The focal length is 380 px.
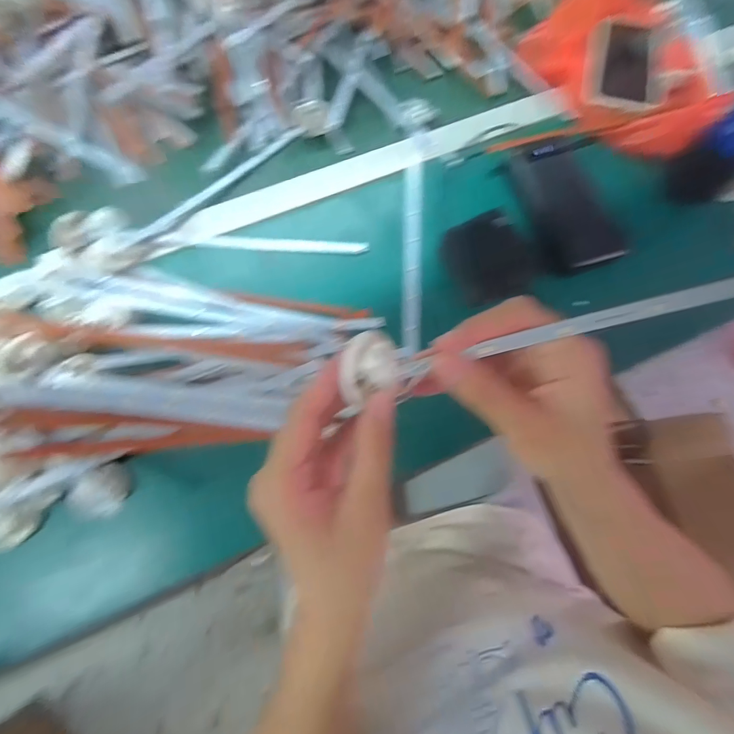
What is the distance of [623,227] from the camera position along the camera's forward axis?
0.45 metres

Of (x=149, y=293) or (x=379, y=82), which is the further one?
(x=379, y=82)

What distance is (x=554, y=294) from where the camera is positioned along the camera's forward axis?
38.6cm

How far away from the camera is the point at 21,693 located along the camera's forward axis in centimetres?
96.2

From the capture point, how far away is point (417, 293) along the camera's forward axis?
388 millimetres

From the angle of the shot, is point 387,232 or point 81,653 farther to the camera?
point 81,653

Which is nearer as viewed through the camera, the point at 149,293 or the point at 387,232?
the point at 149,293

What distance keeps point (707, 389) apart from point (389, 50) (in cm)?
119.7

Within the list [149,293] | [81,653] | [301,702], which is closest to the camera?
[301,702]

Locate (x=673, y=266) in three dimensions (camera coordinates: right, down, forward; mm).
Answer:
(330, -108, 411)

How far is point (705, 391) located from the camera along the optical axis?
1.08 m

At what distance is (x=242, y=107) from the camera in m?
0.43

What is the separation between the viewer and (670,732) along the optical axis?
202 millimetres

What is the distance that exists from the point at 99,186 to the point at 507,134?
0.46 metres

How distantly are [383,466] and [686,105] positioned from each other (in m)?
0.56

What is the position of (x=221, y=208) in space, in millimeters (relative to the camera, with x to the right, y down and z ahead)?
(-158, -171, 412)

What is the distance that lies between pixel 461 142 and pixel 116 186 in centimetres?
38.5

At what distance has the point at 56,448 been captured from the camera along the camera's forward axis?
30.1 cm

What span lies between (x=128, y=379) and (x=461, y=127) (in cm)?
44.3

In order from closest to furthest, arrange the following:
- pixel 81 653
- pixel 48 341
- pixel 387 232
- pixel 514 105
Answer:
pixel 48 341 → pixel 387 232 → pixel 514 105 → pixel 81 653

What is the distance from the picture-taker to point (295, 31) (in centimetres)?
45.7

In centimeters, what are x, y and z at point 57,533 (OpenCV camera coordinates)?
(-26.8, 14.4, 33.0)

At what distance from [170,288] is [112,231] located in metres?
0.10
